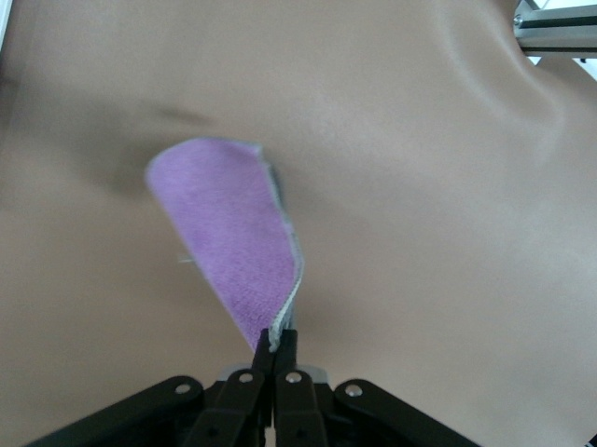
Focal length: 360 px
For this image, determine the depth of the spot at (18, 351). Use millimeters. 419 mm
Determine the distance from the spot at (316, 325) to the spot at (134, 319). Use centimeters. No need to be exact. 26 cm
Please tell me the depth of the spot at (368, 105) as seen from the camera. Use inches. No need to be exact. 17 in
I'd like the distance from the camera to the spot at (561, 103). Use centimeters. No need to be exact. 52 cm
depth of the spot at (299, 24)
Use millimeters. 371 mm
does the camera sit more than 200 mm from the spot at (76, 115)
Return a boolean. true
